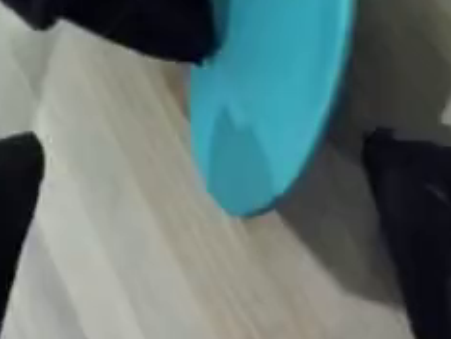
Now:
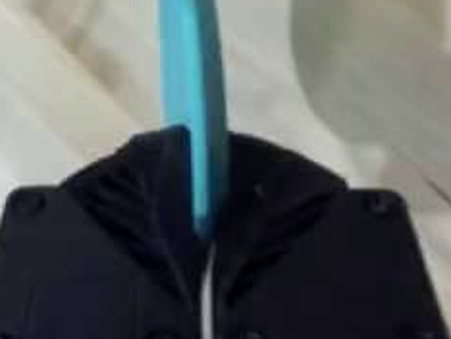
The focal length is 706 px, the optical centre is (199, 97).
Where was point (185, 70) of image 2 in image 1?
moved
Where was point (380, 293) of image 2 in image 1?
on the gripper
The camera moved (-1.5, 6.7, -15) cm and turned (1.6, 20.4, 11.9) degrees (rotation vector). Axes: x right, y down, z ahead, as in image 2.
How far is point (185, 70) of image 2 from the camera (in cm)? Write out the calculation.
Same point in image 1: it moved, so can't triangulate
Depth by eye: about 17.0 cm
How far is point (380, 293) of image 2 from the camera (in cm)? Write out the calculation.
Same point in image 1: it moves with the camera, so can't triangulate
Depth by eye: about 12.4 cm
